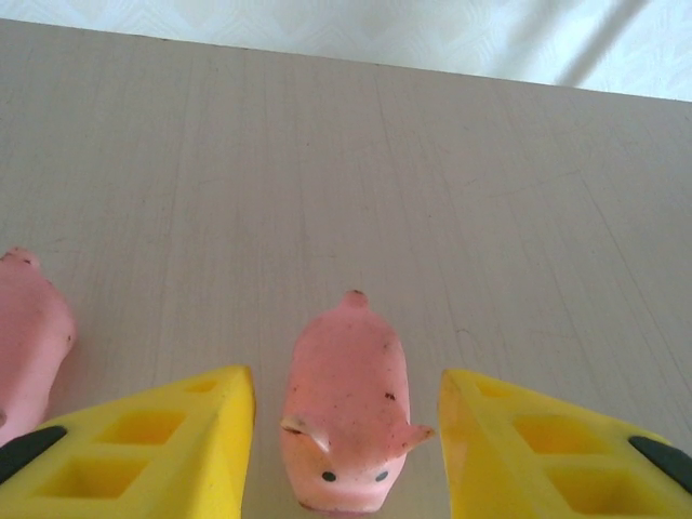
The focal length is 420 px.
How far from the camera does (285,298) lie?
0.129 metres

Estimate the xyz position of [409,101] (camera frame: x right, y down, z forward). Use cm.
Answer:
(2.9, -7.1, 19.0)

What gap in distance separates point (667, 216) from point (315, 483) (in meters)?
0.188

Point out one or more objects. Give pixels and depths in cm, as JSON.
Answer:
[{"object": "pink pig", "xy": [344, 416], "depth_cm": 8.5}]

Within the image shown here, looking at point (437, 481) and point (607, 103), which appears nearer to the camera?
point (437, 481)

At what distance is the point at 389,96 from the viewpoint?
0.620 ft

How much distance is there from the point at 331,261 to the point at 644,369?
0.112 m

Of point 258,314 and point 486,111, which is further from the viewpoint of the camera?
point 486,111

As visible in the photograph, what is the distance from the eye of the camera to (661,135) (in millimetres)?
217

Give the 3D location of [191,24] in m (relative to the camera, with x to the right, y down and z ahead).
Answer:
(-0.105, -0.160, 0.288)

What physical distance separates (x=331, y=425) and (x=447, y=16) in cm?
33.4

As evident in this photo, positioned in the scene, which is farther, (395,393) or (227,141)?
(227,141)

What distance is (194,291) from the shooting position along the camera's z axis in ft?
0.406

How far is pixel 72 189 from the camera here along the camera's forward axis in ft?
0.436

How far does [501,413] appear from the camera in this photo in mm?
70

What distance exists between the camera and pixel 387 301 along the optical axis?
0.443 ft

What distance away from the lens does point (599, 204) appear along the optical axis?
0.180m

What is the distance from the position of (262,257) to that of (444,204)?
73 mm
